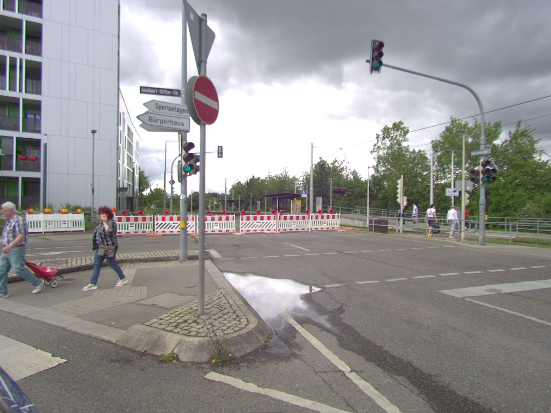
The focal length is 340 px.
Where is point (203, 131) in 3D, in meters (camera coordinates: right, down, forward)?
(-0.89, -0.91, 4.27)

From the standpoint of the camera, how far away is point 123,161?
61029 mm

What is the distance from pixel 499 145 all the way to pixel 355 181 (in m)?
18.8

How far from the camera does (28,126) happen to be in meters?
25.2

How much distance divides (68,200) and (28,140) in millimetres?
5258

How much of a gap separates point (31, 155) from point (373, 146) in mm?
39551

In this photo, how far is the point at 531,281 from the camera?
7.08 meters

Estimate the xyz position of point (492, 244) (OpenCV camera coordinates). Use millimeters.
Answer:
(9224, 1574, 14687)

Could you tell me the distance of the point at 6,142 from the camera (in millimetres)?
24428

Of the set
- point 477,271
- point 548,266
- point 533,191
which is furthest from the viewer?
point 533,191

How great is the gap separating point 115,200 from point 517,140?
37.9m

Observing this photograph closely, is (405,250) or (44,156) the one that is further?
(44,156)

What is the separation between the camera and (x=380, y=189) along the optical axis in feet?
149

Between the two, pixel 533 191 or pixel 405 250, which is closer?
pixel 405 250

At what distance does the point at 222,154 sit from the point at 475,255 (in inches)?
842

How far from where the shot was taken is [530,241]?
17.1 m

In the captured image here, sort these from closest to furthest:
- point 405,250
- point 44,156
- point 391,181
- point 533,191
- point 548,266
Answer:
point 548,266, point 405,250, point 44,156, point 533,191, point 391,181

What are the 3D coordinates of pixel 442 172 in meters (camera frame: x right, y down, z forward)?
(17.96, -3.56, 37.16)

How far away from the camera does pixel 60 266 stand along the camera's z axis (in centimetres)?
826

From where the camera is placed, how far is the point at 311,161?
31.1 metres

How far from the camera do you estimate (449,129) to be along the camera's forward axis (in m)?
35.9

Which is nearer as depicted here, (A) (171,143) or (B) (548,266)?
(B) (548,266)

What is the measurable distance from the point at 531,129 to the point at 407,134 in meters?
12.7
